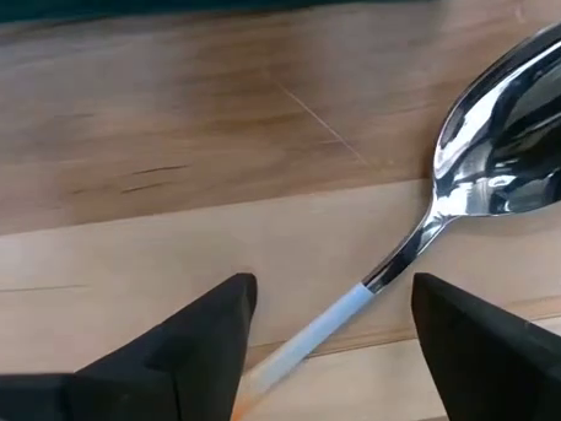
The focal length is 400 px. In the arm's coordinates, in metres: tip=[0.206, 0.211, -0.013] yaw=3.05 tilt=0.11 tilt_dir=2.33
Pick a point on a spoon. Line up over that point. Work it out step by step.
Spoon: pixel (535, 111)
Going straight down, the gripper lands at: (336, 289)
Error right in the picture ≈ 0.049 m
Error up in the picture ≈ 0.047 m
Picture right, in the arm's axes = (cos(yaw), sin(yaw)) = (cos(3.05), sin(3.05)) = (-0.996, 0.091)
Picture up, in the arm's axes = (-sin(yaw), cos(yaw)) = (-0.091, -0.996)
Move = error right · picture right + error up · picture up = 0.049 · (-0.996, 0.091) + 0.047 · (-0.091, -0.996) = (-0.053, -0.042) m
Target = tip + move = (0.206, 0.211) + (-0.053, -0.042) = (0.153, 0.169) m
Length of the move = √((-0.053)² + (-0.042)²) = 0.068 m
Already lined up (within 0.02 m)? 0.068 ≥ 0.02, so no
